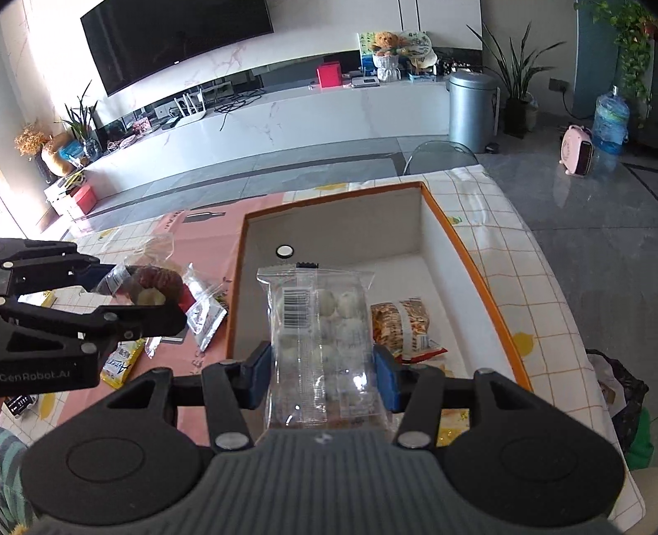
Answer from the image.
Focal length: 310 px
Locate the checked cloth and estimate the distance from the camera (cm).
[523, 263], 37.2 centimeters
Range to the yellow packet at pixel [122, 365] in cm?
34.2 centimeters.
